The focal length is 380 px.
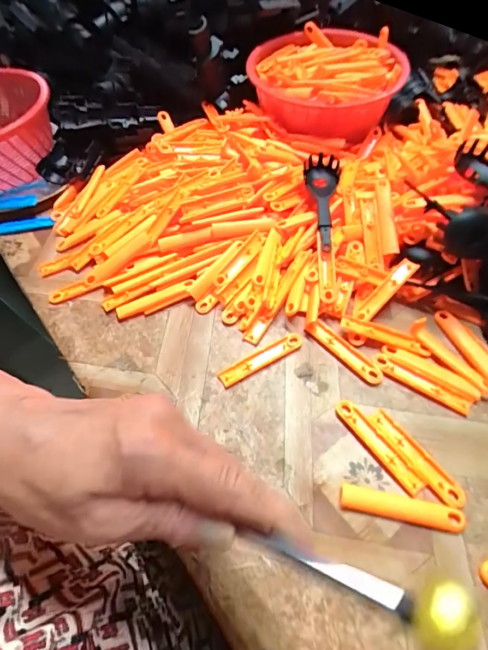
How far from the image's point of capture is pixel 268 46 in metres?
0.499

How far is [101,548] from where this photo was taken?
0.260 meters

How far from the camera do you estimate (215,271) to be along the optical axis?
0.364 m

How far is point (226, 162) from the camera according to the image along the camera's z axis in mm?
412

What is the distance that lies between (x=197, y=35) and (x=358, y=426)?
45.3cm

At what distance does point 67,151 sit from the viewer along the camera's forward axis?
468mm

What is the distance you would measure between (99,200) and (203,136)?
14.3 centimetres

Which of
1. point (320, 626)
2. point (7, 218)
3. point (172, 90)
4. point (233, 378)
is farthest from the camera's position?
point (172, 90)

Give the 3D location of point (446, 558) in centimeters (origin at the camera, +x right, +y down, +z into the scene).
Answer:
(12.2, 14.0, 23.1)

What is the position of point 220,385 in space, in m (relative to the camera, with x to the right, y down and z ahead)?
(-0.019, 0.048, 0.307)

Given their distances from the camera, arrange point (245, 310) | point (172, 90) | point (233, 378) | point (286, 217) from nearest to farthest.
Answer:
point (233, 378) → point (245, 310) → point (286, 217) → point (172, 90)

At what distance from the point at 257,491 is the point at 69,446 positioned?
87 millimetres

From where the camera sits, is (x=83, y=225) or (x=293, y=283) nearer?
(x=293, y=283)

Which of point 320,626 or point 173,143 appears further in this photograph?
point 173,143

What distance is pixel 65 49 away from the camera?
19.49 inches

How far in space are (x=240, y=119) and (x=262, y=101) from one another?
39 millimetres

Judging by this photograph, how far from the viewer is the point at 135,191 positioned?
41.4 cm

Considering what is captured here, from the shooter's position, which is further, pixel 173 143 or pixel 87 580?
pixel 173 143

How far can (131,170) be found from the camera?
0.440 m

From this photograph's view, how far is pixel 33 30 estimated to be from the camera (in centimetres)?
49.7

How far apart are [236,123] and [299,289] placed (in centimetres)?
24.1

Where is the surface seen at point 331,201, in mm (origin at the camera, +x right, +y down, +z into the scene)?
(87, -124, 384)

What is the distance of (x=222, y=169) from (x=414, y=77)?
341 millimetres
